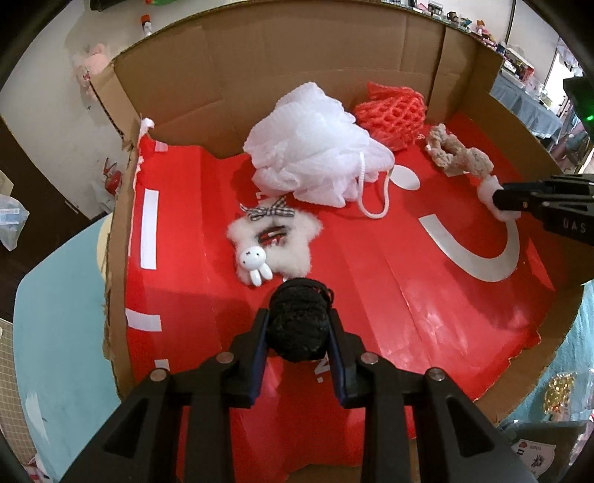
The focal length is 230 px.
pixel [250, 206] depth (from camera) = 16.8 cm.
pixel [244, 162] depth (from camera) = 18.7 cm.
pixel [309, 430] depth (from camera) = 10.1 cm.
